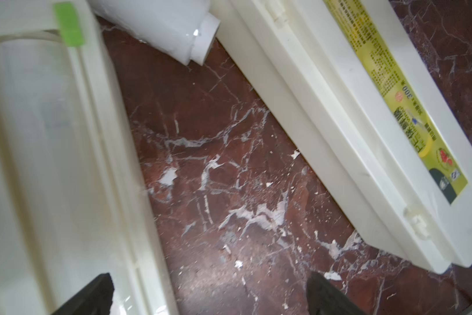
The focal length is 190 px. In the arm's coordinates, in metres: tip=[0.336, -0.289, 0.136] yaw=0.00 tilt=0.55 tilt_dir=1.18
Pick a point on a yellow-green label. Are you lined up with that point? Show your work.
Yellow-green label: pixel (349, 12)
Spot straight below the gripper: (182, 225)
Offset right in the image ≈ 0.120 m
Offset up in the image ≈ 0.168 m
Image right, in the arm's axes = (cos(yaw), sin(yaw)) = (cos(0.00), sin(0.00)) = (1.000, 0.000)
Image up, in the arm's axes = (-sin(yaw), cos(yaw)) = (0.000, 1.000)
Move = offset right · image right + offset up · image up = 0.120 · (1.000, 0.000) + 0.168 · (0.000, 1.000) = (0.120, 0.168) m
New position = tip + move = (0.336, -0.289) + (0.120, 0.168) = (0.456, -0.121) m
Length of the move = √(0.120² + 0.168²) = 0.206 m
Lined up (within 0.02 m)? 0.206 ≥ 0.02, so no
